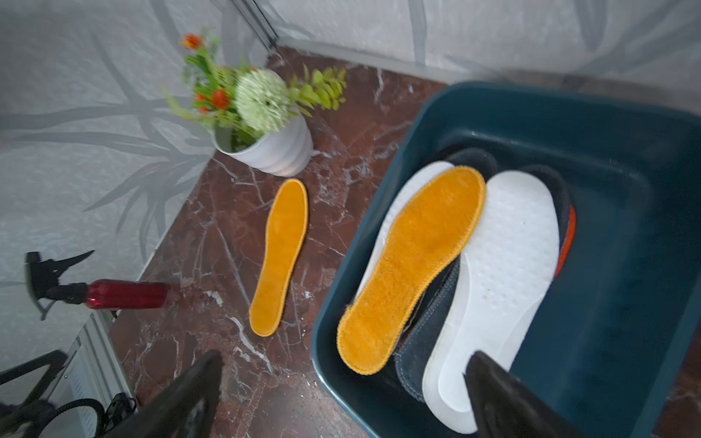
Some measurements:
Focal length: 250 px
1. A gripper starting at the camera moves straight at a fixed speed. Which of the marble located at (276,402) or the white insole located at (509,254) takes less time to reach?
the white insole
2. Suppose you stand behind the camera facing the same way. Which shoulder, left or right, is the white insole located at (509,254) closer to?
right
3. If pixel size alone were used to judge real size, would that method overestimate or underestimate the marble relative to the white insole located at (509,254)?
underestimate
4. Is the x-value of the marble larger than that of the fuzzy yellow insole located at (432,229) in the image?
no
5. In standard image coordinates, where y grows downward, which of the marble or the fuzzy yellow insole located at (432,229) has the larger y value?
the marble
6. If the arm picks up the marble and sets it down on the white insole located at (509,254), is its sideways motion in the image leftward?
no
